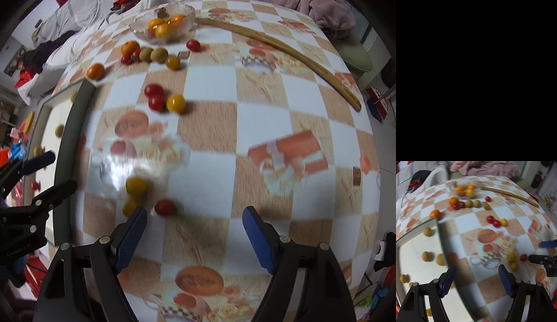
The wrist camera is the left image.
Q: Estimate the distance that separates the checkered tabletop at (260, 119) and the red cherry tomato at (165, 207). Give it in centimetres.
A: ~13.6 cm.
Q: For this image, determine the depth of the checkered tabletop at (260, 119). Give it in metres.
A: ~0.152 m.
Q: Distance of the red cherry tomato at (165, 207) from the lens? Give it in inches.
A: ~5.4 in.
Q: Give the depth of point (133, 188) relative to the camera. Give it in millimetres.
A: ~145 mm.
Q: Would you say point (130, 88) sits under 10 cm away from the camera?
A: No.
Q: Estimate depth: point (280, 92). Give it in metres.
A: ~0.152 m.
